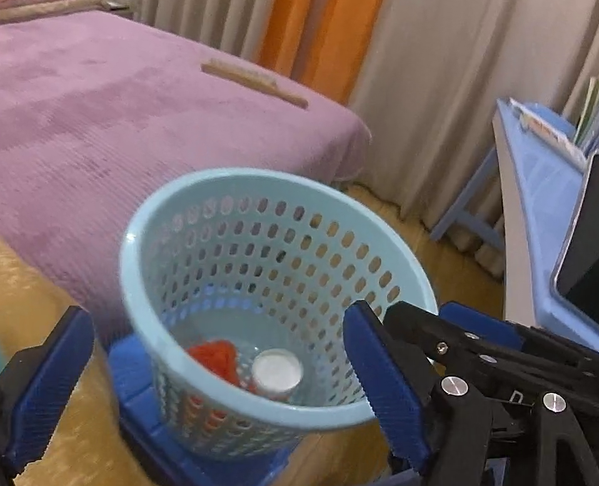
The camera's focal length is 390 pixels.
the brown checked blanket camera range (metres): Brown checked blanket not visible.
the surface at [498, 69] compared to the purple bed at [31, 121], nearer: purple bed at [31, 121]
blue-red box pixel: No blue-red box visible.
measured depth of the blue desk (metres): 0.72
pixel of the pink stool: No pink stool in this image.
